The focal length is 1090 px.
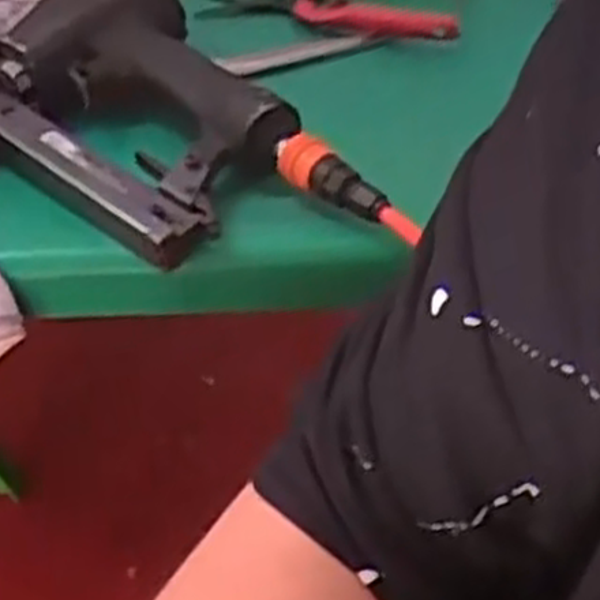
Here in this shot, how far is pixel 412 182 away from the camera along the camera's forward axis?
26.85 inches

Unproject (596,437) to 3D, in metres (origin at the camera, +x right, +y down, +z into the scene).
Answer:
(0.066, 0.030, 0.241)

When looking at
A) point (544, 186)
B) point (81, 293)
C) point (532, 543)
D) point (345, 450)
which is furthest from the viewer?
point (81, 293)

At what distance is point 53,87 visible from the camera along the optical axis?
0.61m

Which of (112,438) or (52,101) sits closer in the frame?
(52,101)

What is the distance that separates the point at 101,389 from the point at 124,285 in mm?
470

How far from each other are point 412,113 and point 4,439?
1.729ft

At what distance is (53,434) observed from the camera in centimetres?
101.0

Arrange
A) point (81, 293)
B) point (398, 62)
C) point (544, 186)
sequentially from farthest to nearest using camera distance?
point (398, 62), point (81, 293), point (544, 186)

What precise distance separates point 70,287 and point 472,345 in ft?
1.10

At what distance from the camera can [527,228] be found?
0.25m

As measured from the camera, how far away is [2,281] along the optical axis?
0.55 metres

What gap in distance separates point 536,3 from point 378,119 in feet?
0.40

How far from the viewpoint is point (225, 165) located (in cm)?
55.9

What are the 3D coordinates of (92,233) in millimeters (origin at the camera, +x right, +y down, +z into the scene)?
(-107, -34, 557)

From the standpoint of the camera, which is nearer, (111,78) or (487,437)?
(487,437)

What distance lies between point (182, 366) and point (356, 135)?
0.45 meters

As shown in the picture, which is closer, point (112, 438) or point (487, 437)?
point (487, 437)

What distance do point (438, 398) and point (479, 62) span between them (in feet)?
1.40

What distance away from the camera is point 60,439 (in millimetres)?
1017

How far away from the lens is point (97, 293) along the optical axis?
0.56m

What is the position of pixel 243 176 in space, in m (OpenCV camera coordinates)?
(-0.029, -0.063, 0.563)

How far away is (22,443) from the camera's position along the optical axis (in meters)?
0.99
